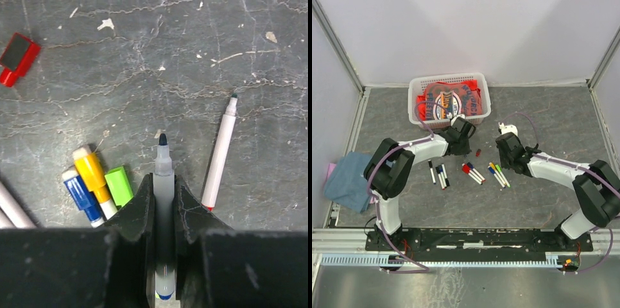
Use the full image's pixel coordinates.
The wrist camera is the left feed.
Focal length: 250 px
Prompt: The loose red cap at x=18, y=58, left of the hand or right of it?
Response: Left.

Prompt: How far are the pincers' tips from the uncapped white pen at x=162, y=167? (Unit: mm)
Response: 43 mm.

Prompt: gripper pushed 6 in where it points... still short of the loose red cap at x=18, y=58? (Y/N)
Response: N.

